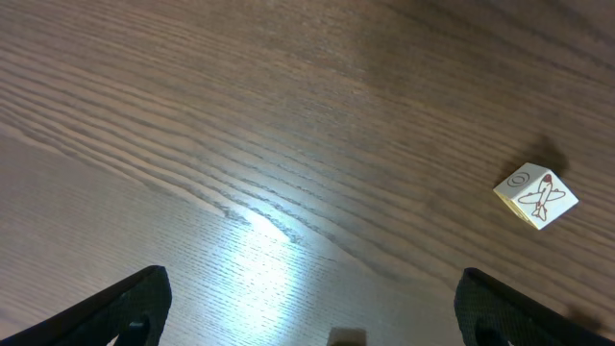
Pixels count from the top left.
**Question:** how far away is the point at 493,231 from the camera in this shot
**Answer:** 24.1 centimeters.

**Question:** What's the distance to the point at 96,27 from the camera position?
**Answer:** 25.9 centimeters.

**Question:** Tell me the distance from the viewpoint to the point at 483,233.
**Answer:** 24.2 centimeters.

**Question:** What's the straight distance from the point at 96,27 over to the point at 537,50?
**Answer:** 34.2 centimeters.

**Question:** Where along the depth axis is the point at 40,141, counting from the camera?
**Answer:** 28.5 centimeters.

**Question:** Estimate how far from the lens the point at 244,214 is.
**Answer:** 26.9 centimeters.

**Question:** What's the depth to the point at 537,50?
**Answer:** 21.5 centimeters.

